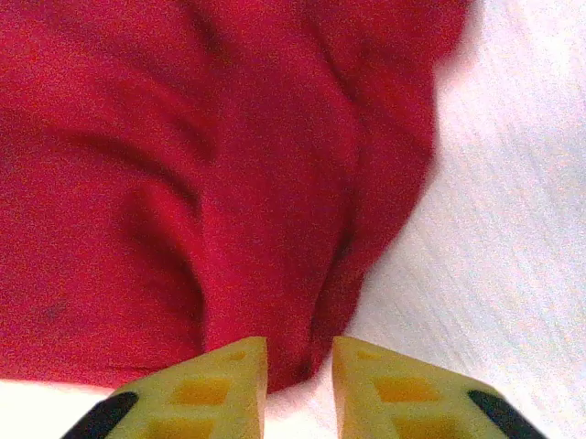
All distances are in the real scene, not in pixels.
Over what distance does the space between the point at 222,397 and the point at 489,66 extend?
17.5 cm

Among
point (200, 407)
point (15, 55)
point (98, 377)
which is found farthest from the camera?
point (15, 55)

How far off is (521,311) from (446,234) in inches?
1.59

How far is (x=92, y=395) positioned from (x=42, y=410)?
0.110 ft

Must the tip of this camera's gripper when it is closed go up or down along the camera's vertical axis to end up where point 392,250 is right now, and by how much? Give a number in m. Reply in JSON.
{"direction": "up", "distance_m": 0.023}

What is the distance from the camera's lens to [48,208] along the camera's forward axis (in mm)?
186

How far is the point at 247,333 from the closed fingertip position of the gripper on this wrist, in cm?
5.8

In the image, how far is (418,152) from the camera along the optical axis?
0.161m

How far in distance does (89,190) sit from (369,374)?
0.173m

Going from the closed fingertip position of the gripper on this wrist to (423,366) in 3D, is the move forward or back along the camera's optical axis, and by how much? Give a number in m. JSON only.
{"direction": "back", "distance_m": 0.020}

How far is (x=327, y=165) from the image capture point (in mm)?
168

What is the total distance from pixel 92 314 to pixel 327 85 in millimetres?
158

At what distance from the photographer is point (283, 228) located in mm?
159

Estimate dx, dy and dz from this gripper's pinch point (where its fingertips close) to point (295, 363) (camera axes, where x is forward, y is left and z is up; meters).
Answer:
(0.055, 0.001, -0.024)

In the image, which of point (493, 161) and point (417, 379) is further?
point (493, 161)

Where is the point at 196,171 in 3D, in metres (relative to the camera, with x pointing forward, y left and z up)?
(0.177, 0.048, 0.026)

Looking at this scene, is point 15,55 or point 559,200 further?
point 15,55

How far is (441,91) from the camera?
0.166 m

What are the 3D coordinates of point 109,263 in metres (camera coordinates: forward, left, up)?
(0.176, 0.091, -0.020)

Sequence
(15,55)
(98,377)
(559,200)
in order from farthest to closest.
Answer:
(15,55) > (98,377) > (559,200)

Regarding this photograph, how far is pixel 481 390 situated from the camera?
63 millimetres

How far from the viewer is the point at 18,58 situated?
20.2cm

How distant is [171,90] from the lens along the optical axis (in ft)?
0.612

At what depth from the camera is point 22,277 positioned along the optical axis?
0.590 ft

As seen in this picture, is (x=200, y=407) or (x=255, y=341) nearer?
(x=200, y=407)

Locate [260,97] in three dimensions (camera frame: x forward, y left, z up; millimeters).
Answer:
(177, 17, 62)

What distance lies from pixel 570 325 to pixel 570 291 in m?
0.013
